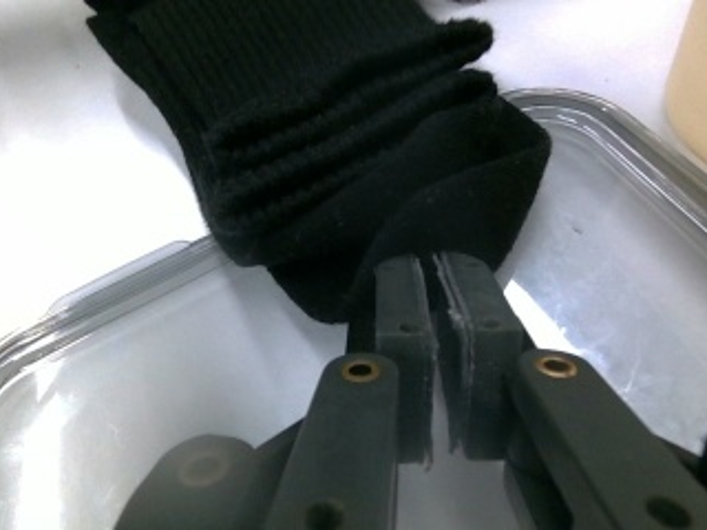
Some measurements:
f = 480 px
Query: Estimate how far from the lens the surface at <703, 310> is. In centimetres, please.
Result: 10.3 cm
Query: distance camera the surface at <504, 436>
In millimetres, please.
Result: 70 mm
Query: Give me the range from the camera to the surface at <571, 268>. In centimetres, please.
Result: 11.5 cm
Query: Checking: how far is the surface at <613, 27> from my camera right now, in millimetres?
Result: 153 mm
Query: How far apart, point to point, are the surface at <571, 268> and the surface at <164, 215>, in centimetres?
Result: 12.0 cm
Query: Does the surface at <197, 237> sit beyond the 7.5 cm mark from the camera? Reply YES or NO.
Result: YES
